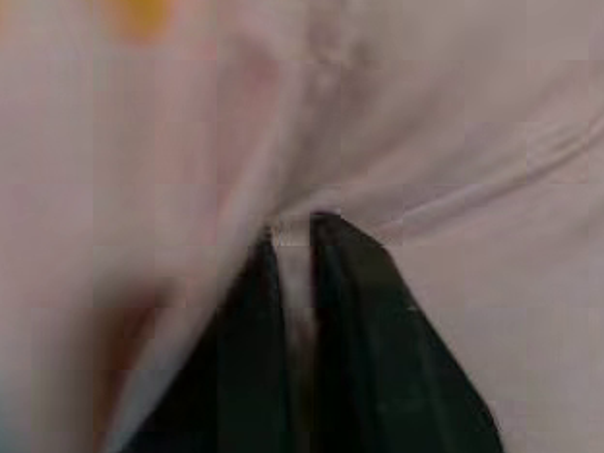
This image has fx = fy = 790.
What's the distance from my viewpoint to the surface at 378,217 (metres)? about 0.106 m
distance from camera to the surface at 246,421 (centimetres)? about 7.0 cm
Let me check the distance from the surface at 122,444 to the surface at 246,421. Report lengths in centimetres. about 1.1 cm
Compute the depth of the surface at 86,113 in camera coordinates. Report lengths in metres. about 0.088 m
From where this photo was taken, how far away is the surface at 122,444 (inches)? about 2.8 in
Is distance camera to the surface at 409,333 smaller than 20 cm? yes
